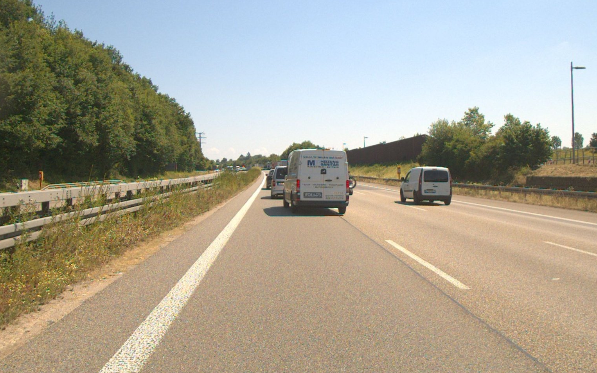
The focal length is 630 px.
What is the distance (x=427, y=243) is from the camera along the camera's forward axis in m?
14.2

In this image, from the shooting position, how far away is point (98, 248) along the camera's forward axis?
1093 cm

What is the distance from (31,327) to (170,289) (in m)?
2.18

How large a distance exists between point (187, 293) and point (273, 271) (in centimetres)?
213

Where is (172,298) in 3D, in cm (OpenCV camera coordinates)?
(-155, 131, 778)

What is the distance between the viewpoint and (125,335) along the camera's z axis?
238 inches

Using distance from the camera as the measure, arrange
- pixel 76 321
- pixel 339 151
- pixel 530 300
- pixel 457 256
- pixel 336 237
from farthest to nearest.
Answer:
1. pixel 339 151
2. pixel 336 237
3. pixel 457 256
4. pixel 530 300
5. pixel 76 321

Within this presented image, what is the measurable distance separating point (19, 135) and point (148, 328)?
177ft

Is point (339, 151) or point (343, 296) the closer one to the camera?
point (343, 296)

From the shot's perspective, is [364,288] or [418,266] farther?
[418,266]

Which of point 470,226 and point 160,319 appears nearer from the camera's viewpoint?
point 160,319

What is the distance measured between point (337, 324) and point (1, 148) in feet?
198

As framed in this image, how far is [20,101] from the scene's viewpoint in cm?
5560

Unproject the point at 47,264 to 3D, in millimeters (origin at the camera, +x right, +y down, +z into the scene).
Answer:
(-3645, 1084, 9152)

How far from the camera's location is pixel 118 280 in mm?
9269

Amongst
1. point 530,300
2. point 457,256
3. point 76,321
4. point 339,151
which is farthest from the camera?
point 339,151

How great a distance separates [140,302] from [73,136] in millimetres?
71400

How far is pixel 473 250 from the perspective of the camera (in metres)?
12.8

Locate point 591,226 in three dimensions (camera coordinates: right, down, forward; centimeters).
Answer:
(863, 113, 1877)

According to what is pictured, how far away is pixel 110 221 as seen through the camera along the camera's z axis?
1261 centimetres

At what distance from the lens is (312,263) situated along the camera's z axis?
10.8 m

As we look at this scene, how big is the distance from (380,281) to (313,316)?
245cm

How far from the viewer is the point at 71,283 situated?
28.1 feet
